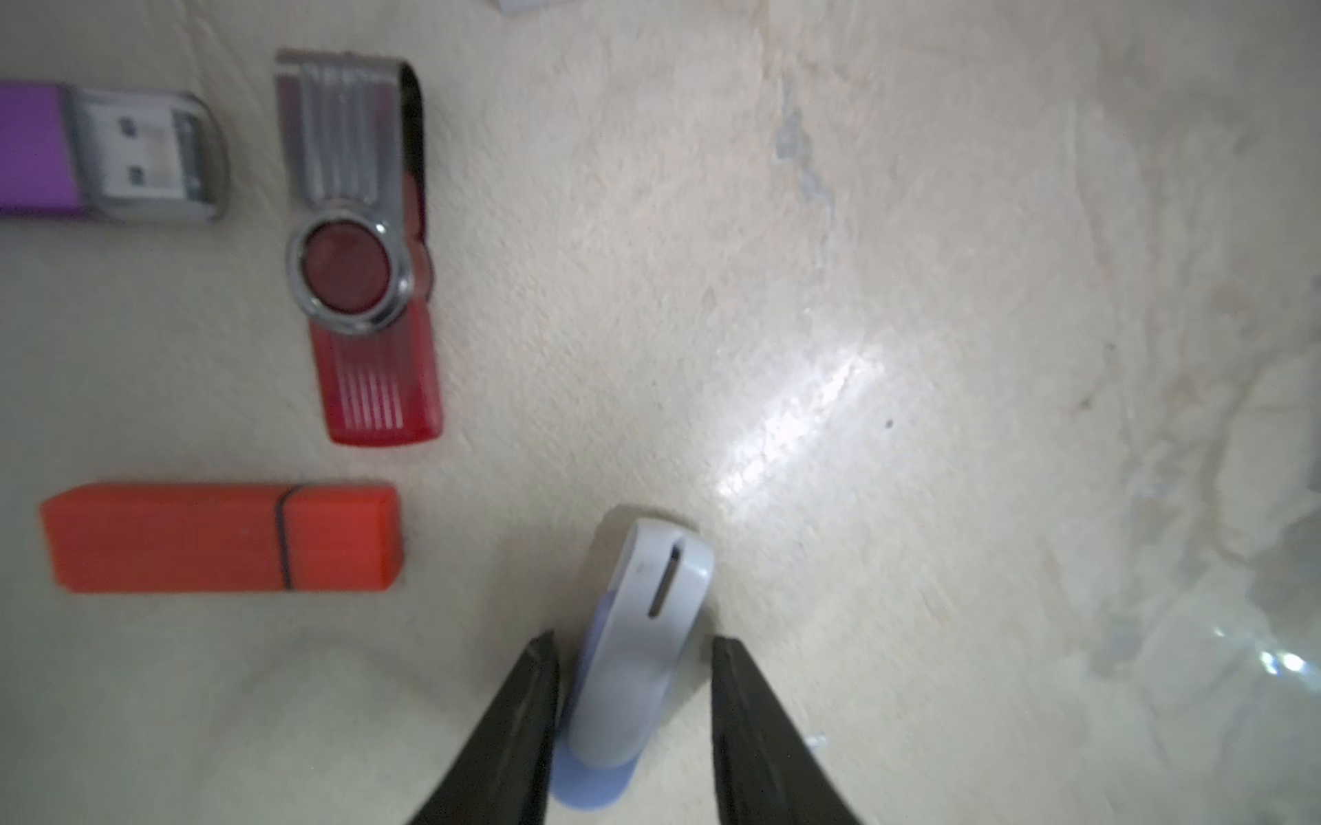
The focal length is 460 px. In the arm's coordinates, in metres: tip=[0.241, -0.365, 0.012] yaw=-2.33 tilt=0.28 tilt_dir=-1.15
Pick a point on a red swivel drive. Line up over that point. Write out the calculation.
Red swivel drive: at (364, 286)
Going straight down, the gripper lands at: (643, 662)
Gap right in the picture ≈ -0.043 m
Gap up in the picture ≈ 0.071 m
Picture right, in the arm's axes = (cos(yaw), sin(yaw)) = (cos(-2.33), sin(-2.33)) = (-0.688, -0.725)
Picture up, in the arm's axes = (-sin(yaw), cos(yaw)) = (0.725, -0.688)
Move = gap right × picture right + gap up × picture up = -0.043 × (-0.688, -0.725) + 0.071 × (0.725, -0.688) = (0.081, -0.018) m
Target = tip + move = (0.241, -0.365) + (0.081, -0.018) = (0.322, -0.383) m
Distance to move = √(0.081² + (-0.018)²) = 0.083 m
Lined up to begin with (within 0.02 m)? 0.083 ≥ 0.02, so no
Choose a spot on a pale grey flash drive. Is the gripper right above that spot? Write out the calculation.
Pale grey flash drive: at (637, 664)
Going straight down, the gripper lands at: (643, 662)
Gap right in the picture ≈ -0.002 m
Gap up in the picture ≈ 0.008 m
Picture right, in the arm's axes = (cos(yaw), sin(yaw)) = (cos(-2.33), sin(-2.33)) = (-0.688, -0.725)
Picture up, in the arm's axes = (-sin(yaw), cos(yaw)) = (0.725, -0.688)
Move = gap right × picture right + gap up × picture up = -0.002 × (-0.688, -0.725) + 0.008 × (0.725, -0.688) = (0.007, -0.004) m
Target = tip + move = (0.241, -0.365) + (0.007, -0.004) = (0.248, -0.369) m
Distance to move = √(0.007² + (-0.004)²) = 0.008 m
Lined up (within 0.02 m)? 0.008 < 0.02, so yes
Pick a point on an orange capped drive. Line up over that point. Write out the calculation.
Orange capped drive: at (221, 540)
Going straight down, the gripper lands at: (643, 662)
Gap right in the picture ≈ -0.069 m
Gap up in the picture ≈ 0.034 m
Picture right, in the arm's axes = (cos(yaw), sin(yaw)) = (cos(-2.33), sin(-2.33)) = (-0.688, -0.725)
Picture up, in the arm's axes = (-sin(yaw), cos(yaw)) = (0.725, -0.688)
Move = gap right × picture right + gap up × picture up = -0.069 × (-0.688, -0.725) + 0.034 × (0.725, -0.688) = (0.072, 0.027) m
Target = tip + move = (0.241, -0.365) + (0.072, 0.027) = (0.313, -0.338) m
Distance to move = √(0.072² + 0.027²) = 0.077 m
Lined up to begin with (within 0.02 m)? 0.077 ≥ 0.02, so no
